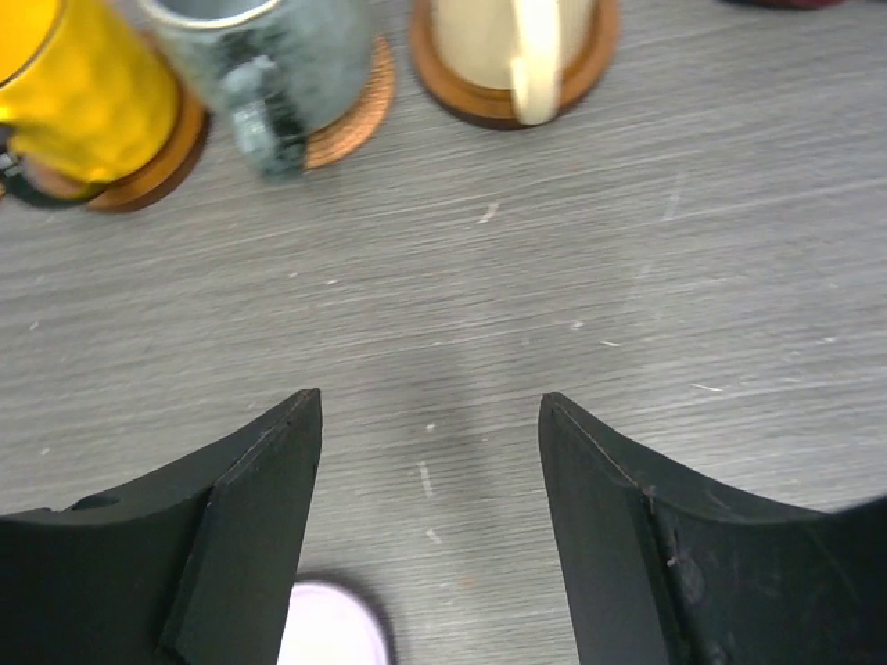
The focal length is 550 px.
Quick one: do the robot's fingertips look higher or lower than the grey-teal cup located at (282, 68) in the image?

Lower

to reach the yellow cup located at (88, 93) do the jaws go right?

No

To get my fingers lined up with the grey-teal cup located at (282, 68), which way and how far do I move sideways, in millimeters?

62mm to the left

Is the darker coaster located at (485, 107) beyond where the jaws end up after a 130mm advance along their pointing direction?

Yes

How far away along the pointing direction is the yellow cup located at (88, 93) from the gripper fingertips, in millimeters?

About 157mm

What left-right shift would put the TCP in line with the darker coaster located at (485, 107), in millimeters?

28mm to the right

